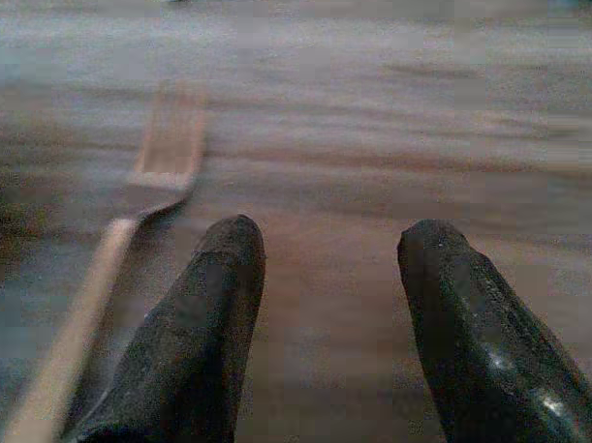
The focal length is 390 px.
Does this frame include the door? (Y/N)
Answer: N
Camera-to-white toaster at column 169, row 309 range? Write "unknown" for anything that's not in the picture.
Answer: unknown
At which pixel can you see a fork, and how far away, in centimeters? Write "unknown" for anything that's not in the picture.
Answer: column 145, row 200, 13.4 cm
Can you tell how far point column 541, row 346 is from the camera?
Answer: 5.9 cm
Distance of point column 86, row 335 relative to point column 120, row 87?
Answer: 12.5 cm
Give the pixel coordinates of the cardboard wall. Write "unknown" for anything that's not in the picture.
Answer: unknown
